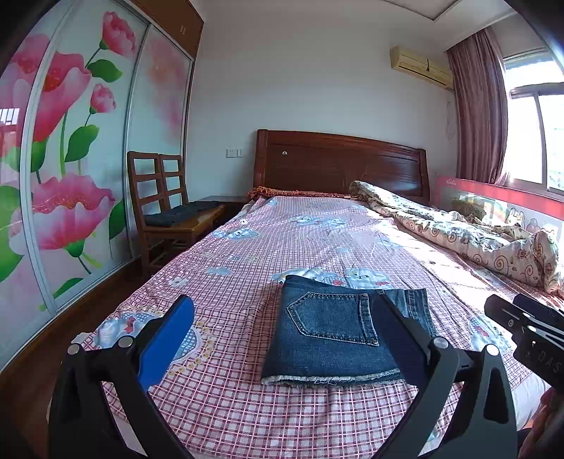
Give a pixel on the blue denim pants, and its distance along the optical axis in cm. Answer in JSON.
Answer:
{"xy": [338, 332], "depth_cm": 27.9}

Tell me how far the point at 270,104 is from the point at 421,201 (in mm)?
1773

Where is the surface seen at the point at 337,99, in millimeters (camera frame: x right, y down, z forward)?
(556, -1360, 1794)

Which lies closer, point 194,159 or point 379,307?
point 379,307

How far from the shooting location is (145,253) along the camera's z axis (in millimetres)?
1054

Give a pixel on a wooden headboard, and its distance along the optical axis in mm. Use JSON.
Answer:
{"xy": [338, 166], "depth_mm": 1906}

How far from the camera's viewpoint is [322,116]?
185.3 centimetres

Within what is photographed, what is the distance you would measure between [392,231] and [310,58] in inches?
76.74

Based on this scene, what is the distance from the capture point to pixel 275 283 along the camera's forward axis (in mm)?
471

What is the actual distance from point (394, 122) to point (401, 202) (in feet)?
3.718

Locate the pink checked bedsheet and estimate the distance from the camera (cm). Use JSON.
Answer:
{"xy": [229, 304], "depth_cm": 38.8}

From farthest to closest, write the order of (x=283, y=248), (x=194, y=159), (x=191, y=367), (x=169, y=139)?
(x=194, y=159) > (x=169, y=139) > (x=283, y=248) > (x=191, y=367)

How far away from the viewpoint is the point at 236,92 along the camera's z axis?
1.798 meters

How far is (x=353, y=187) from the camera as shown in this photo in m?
1.656

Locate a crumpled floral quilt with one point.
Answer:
[469, 237]

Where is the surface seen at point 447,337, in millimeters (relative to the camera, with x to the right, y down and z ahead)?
(303, 183, 275)

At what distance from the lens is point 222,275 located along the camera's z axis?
49.8cm

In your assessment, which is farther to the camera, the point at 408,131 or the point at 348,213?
the point at 408,131

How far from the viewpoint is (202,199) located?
6.337ft

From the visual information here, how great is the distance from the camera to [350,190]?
171.9cm

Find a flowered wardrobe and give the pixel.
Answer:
[63,170]

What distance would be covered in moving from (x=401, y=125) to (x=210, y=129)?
1.991 meters
